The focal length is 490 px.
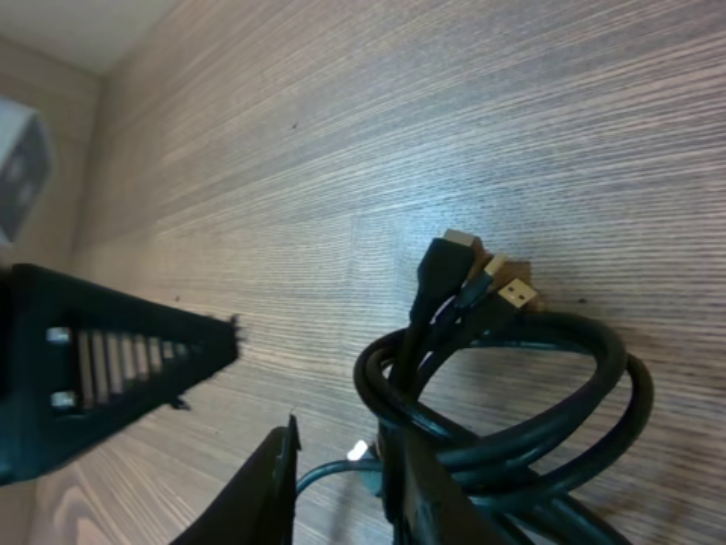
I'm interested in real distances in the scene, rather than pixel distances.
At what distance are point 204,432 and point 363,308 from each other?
0.192m

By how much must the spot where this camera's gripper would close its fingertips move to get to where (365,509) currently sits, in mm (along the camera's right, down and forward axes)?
(5, 88, 159)

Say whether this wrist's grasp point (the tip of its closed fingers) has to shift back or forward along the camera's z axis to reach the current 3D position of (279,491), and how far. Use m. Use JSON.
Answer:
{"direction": "back", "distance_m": 0.021}

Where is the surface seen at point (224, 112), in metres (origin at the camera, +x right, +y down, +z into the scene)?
(-0.122, -0.141, 0.427)

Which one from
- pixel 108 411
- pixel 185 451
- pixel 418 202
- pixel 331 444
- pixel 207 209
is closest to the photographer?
pixel 108 411

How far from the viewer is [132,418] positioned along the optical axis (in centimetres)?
16.0

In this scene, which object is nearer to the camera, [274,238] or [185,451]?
[274,238]

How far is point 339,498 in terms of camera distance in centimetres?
26.8

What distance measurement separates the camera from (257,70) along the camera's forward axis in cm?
39.5

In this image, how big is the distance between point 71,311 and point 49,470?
0.048 meters

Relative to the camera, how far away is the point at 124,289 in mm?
542

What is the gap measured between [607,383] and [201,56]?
0.475 metres

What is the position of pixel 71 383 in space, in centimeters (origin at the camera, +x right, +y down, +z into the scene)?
(-9.2, 3.5, 15.1)

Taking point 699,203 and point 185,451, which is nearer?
point 699,203

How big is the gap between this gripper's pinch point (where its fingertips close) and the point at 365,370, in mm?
88

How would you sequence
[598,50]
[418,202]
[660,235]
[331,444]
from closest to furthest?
[660,235] < [598,50] < [418,202] < [331,444]

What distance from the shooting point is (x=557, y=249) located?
20.2cm

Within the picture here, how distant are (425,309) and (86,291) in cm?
12.6

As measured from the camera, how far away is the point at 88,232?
672 millimetres

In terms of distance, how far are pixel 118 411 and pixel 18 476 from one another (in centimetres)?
3.1

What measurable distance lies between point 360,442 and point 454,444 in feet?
0.425

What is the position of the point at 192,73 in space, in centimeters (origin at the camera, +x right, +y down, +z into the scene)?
(-17.3, -20.1, 48.8)

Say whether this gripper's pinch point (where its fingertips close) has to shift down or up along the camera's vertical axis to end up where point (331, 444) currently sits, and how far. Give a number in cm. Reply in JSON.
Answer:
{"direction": "down", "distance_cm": 6.3}

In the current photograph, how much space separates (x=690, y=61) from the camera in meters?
0.177

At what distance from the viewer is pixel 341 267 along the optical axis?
29.2 cm

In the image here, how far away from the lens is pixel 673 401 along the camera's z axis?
0.549ft

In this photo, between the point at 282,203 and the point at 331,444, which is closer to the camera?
the point at 331,444
